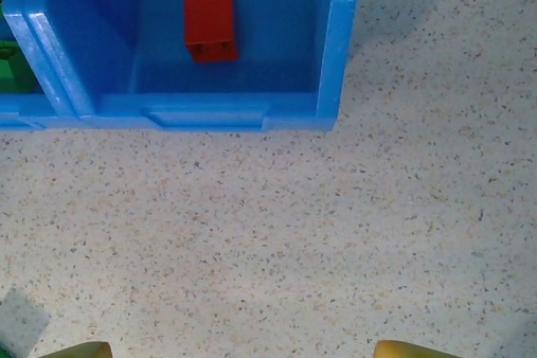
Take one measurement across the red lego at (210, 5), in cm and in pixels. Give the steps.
Physical size ≈ 3.1 cm
Opposite edges: (185, 7), (233, 4)
Size in the image = √((233 - 185)² + (7 - 4)²) = 48 px
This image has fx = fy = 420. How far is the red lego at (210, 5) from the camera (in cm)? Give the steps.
Depth = focal length × physical size / size in the image = 420 × 3.1 / 48 = 27.1 cm
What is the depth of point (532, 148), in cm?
26.6
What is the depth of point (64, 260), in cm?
30.3
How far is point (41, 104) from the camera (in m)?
0.249
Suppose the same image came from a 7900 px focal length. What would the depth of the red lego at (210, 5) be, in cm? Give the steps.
Depth = focal length × physical size / size in the image = 7900 × 3.1 / 48 = 510.2 cm
